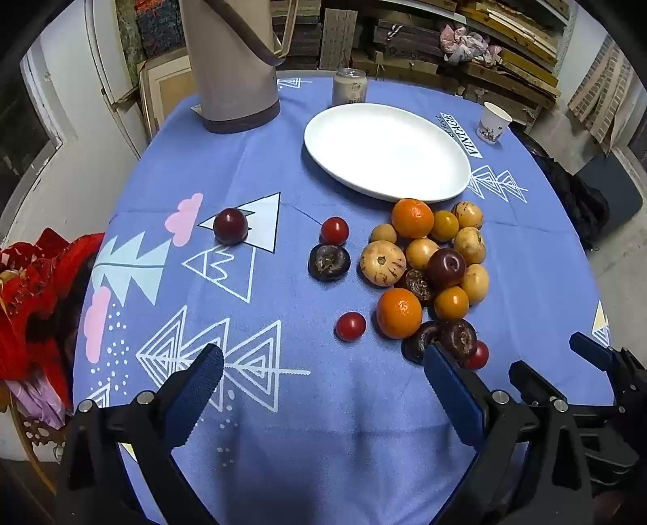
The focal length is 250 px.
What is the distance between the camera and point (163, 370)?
20.8 cm

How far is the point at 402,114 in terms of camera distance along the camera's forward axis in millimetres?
380

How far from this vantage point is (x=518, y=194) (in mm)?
350

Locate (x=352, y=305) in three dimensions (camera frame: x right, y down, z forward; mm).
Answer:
(28, 31, 250)

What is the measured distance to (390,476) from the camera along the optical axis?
0.173m

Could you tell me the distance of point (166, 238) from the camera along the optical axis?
0.914 feet

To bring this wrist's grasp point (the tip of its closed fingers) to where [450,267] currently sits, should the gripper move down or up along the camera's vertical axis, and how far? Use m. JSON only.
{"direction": "up", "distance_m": 0.042}

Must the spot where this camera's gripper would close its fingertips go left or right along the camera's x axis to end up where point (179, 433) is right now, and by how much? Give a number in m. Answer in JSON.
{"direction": "left", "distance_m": 0.051}

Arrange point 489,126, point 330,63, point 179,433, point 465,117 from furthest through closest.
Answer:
point 330,63
point 465,117
point 489,126
point 179,433

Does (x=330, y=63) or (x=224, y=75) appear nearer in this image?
(x=224, y=75)

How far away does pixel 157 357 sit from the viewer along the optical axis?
8.40 inches

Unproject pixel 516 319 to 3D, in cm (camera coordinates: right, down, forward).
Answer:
(24.6, 5.6, 24.5)

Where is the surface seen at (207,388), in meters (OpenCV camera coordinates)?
(-0.050, 0.049, 0.090)

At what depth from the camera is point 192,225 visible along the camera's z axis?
0.288m

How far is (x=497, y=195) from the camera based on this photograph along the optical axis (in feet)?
1.119

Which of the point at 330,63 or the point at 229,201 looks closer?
the point at 229,201

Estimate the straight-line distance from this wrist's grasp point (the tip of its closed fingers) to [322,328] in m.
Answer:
0.110

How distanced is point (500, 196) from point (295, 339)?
404 millimetres

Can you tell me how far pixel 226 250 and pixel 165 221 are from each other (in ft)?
0.378

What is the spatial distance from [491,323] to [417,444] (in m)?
0.162

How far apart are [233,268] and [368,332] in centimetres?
16.0

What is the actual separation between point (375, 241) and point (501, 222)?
0.778 ft

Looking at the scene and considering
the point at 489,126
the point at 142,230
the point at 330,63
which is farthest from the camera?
the point at 330,63

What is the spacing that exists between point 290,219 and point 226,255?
88 mm

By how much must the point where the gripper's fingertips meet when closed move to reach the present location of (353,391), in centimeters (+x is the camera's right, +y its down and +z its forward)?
(2.7, 7.3, 8.2)

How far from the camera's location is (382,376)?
0.716 feet

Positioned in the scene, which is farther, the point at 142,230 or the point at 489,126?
the point at 489,126
